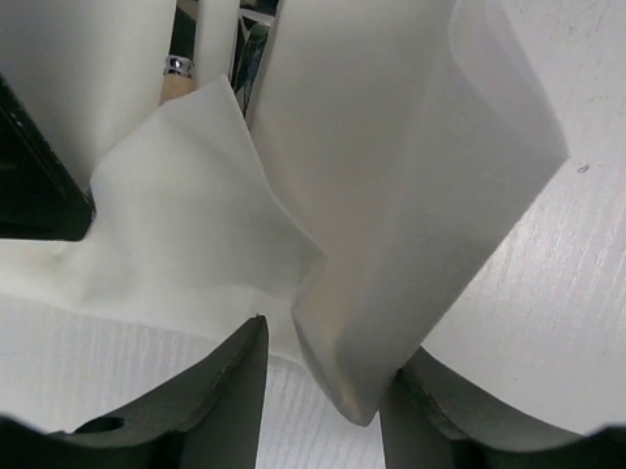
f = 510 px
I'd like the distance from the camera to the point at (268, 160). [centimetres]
about 17 cm
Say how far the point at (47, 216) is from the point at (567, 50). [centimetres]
about 17 cm
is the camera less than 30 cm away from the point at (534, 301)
yes
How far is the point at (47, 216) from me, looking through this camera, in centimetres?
about 16 cm
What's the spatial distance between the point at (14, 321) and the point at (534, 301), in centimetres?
about 18 cm
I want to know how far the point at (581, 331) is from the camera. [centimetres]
about 17 cm
